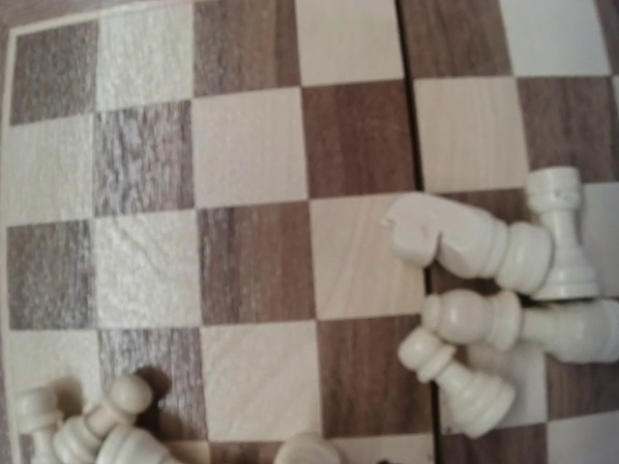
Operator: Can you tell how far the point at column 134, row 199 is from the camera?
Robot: 12.9 cm
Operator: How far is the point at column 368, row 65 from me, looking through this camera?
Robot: 12.7 cm
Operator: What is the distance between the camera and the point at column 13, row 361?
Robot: 12.9 cm
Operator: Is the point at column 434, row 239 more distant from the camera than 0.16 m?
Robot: no
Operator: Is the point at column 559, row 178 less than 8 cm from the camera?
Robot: no
